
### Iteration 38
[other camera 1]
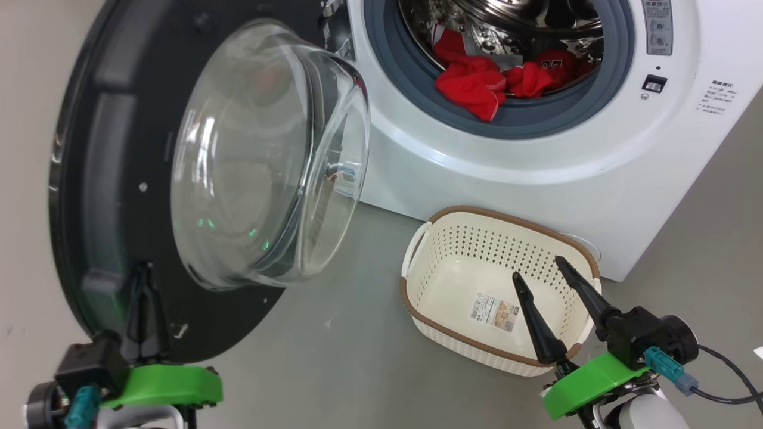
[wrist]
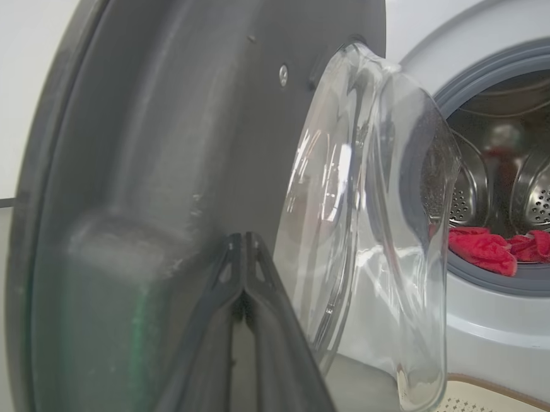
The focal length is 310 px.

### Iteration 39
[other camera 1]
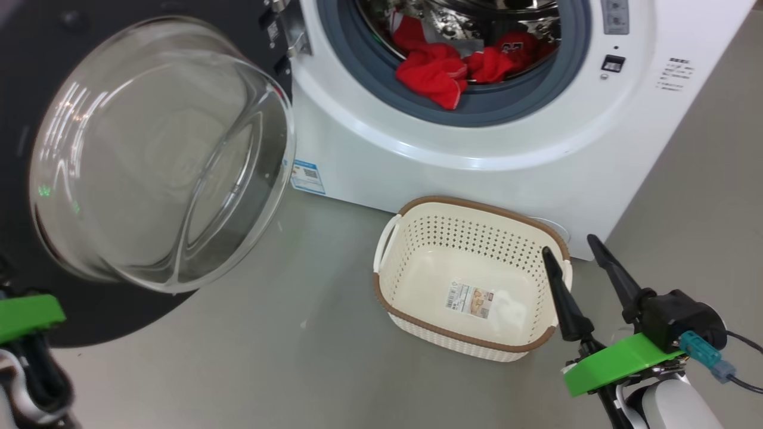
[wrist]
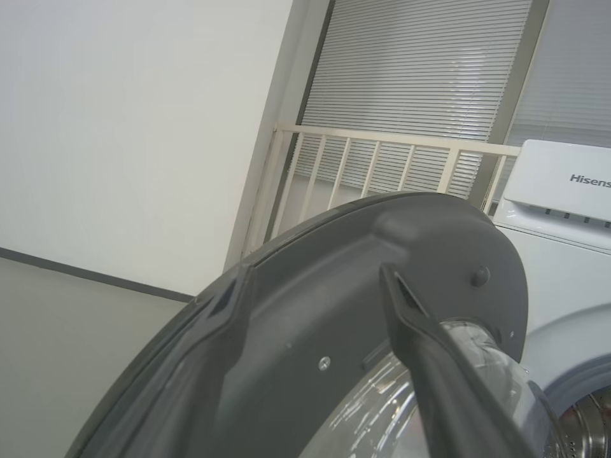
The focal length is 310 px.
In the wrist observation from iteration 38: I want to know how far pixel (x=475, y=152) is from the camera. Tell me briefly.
Its depth is about 28.9 in.
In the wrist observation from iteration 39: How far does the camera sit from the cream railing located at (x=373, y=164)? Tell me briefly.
Maybe 50.9 in.
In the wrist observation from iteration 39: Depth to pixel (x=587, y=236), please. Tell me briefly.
Looks like 14.1 in.
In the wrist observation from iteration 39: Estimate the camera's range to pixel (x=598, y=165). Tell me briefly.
The depth is 14.3 in.
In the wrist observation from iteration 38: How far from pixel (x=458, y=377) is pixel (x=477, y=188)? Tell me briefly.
I get 16.8 in.
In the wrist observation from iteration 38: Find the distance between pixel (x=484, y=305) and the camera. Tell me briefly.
Roughly 19.7 in from the viewpoint.
